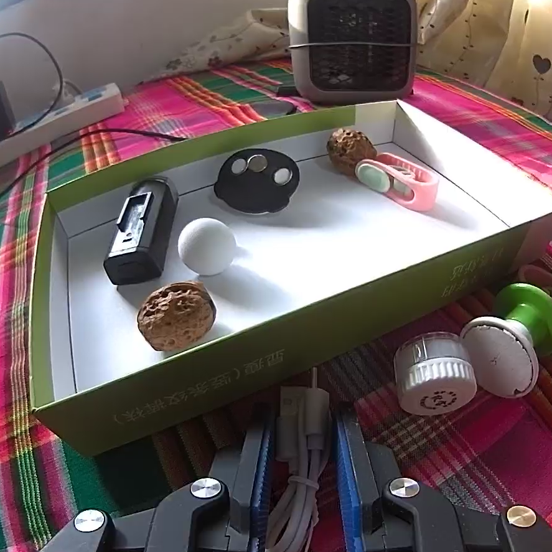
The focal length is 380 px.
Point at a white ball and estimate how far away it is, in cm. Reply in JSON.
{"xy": [207, 246], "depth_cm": 16.1}
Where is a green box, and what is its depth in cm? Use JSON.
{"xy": [325, 274], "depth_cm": 17.3}
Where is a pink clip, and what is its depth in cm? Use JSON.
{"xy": [407, 184], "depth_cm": 19.6}
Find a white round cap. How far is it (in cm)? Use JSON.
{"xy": [501, 350], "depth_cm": 11.8}
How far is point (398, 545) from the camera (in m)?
0.065
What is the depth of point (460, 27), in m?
0.589
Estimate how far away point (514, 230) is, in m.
0.144
